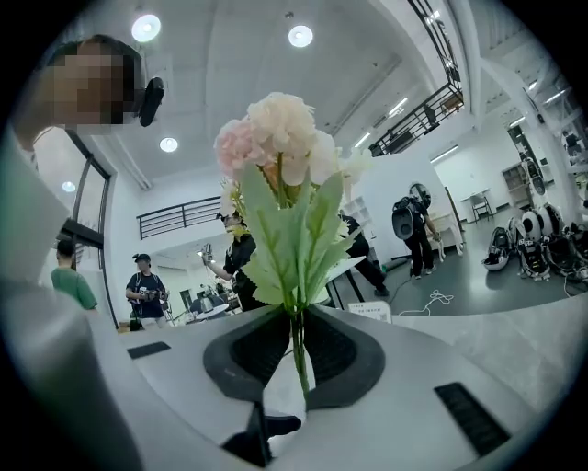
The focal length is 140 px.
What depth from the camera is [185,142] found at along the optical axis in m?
3.466

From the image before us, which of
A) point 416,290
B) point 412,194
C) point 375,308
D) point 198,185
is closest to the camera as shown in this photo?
point 375,308

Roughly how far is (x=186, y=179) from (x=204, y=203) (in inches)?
52.76

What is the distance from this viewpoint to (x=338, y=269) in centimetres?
135.4

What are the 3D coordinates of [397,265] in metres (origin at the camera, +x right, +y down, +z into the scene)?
(2.221, 0.620, 2.657)

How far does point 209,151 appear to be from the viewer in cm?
430.2

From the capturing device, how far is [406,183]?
2401 millimetres

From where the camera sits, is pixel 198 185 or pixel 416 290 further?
pixel 198 185

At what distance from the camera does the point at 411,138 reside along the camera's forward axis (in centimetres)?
301.1

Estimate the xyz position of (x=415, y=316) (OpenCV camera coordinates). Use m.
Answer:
(0.356, 0.239, 0.305)

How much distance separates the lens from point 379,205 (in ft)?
9.792

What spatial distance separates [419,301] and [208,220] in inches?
206.75

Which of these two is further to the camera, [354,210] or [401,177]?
[354,210]

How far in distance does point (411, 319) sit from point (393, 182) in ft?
10.787

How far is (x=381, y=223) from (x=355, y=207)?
2.743 feet

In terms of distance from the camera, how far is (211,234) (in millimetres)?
3886

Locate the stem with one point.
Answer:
[299, 354]

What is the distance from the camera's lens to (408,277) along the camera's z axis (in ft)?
6.588
